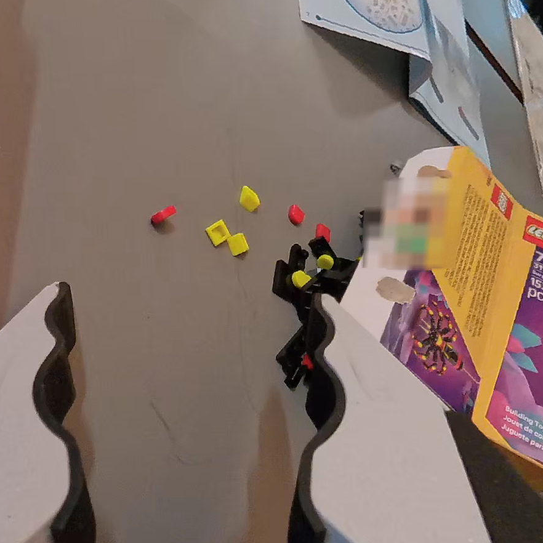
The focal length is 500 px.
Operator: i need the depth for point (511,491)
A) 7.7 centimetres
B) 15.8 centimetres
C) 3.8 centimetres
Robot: A
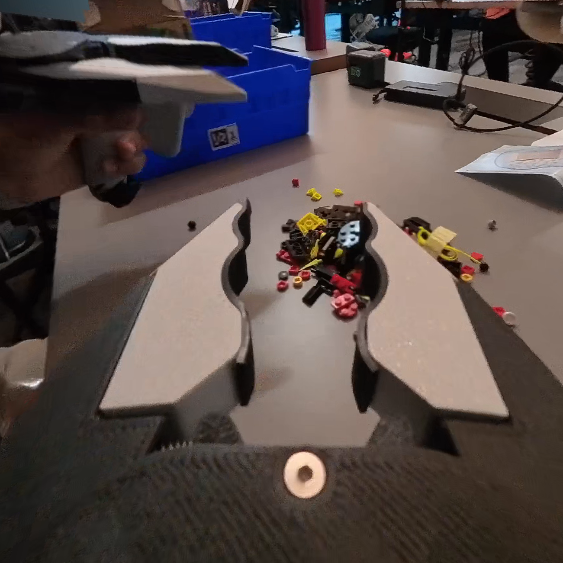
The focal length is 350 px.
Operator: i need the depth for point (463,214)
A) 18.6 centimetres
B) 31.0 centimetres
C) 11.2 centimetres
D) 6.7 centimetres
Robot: B
